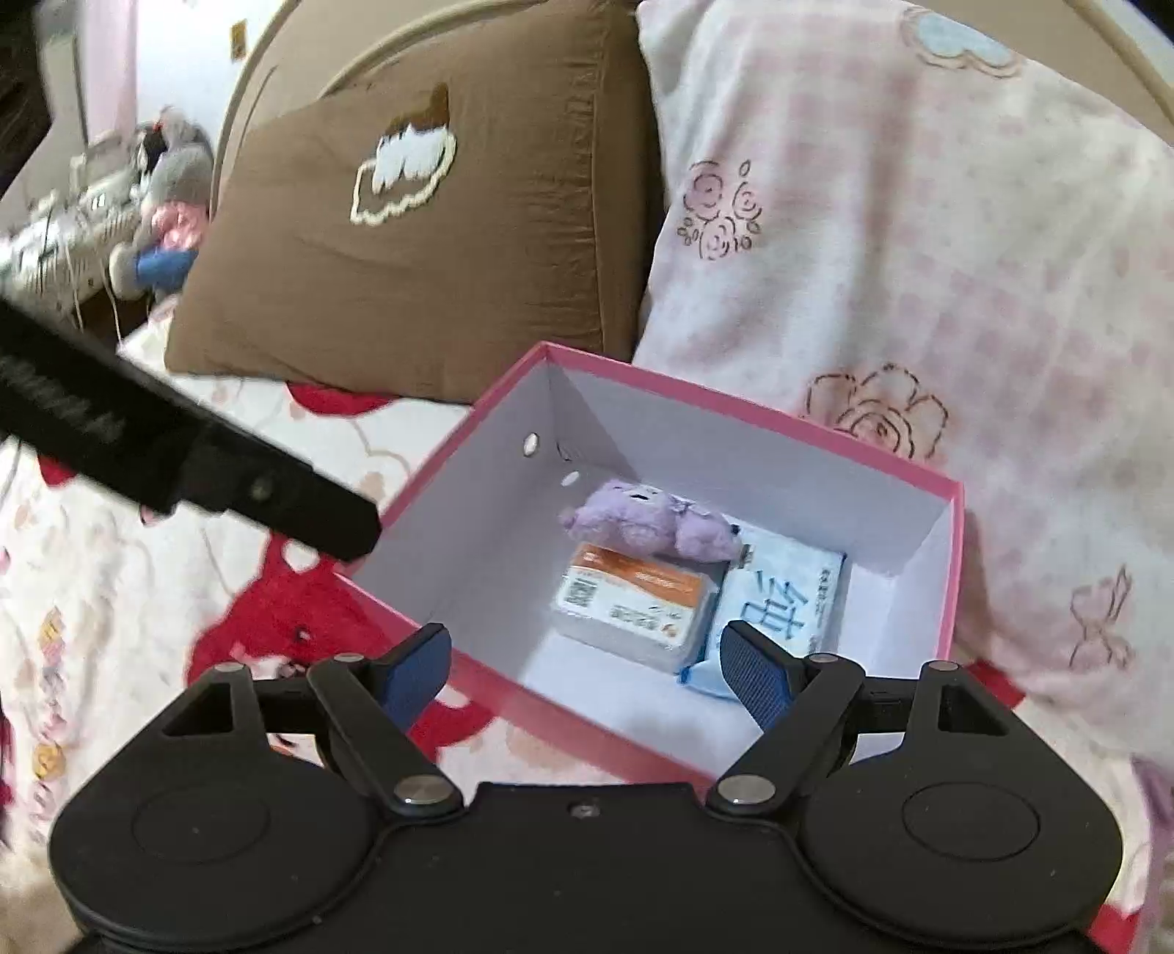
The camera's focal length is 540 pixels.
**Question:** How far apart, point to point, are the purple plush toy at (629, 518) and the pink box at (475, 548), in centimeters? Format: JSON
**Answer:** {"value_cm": 11.4}

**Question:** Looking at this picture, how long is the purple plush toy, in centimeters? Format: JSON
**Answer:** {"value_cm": 10.4}

